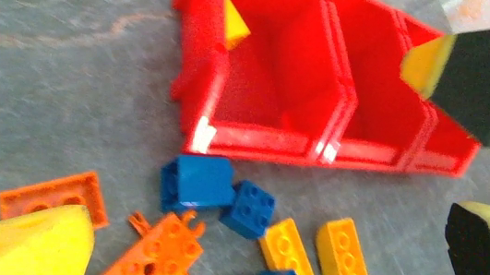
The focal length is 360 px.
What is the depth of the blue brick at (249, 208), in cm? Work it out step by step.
True size ≈ 3.5 cm
Edges: (238, 232), (260, 188)
Size in pixels = √((260 − 238)² + (232 − 188)²) = 49 px
Depth = focal length × true size ÷ size in pixels = 360 × 3.5 ÷ 49 = 25.7 cm
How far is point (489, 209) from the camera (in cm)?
8.2
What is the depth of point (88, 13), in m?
0.278
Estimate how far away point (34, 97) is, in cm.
23.1
